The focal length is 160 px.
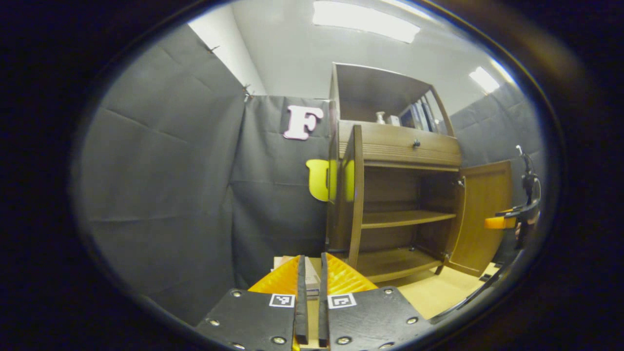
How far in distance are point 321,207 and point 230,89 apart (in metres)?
1.142

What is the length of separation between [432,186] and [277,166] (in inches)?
38.45

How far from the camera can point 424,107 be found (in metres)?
0.636

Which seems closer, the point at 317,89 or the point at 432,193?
the point at 432,193

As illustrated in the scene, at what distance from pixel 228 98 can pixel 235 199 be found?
30.94 inches

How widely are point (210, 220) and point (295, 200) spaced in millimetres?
542

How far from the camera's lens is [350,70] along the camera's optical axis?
62.3 cm

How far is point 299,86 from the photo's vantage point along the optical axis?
2.108 m

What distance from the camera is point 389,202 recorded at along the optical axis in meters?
0.809

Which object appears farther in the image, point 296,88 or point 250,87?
point 296,88

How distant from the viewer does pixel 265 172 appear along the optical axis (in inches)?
38.66

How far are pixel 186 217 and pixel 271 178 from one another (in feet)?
1.969

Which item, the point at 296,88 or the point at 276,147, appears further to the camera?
the point at 296,88

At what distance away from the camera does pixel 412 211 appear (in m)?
0.730

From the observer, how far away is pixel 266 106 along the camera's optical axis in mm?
1076

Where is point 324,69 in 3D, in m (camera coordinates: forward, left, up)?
(1.737, -0.182, 1.765)

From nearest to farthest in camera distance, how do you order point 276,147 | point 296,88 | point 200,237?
point 200,237
point 276,147
point 296,88

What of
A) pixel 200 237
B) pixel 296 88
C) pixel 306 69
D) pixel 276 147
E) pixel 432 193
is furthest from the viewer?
pixel 296 88

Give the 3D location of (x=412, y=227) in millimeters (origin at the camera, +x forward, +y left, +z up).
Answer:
(796, -644, -374)

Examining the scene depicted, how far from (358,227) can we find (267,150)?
0.892 m

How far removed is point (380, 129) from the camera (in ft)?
1.611

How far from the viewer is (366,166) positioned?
0.489 m

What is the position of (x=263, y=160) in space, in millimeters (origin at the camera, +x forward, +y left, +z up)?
(994, 329, 122)
